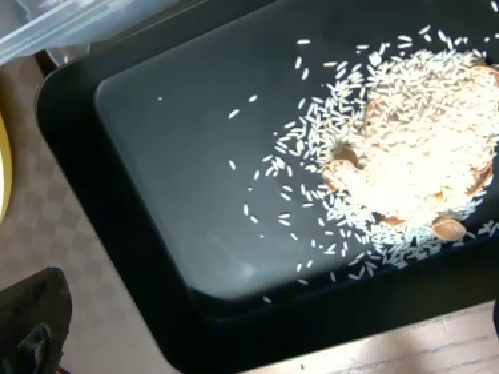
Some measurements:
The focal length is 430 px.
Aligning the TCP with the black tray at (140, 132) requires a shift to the left.
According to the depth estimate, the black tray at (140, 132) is twenty-five centimetres from the camera.
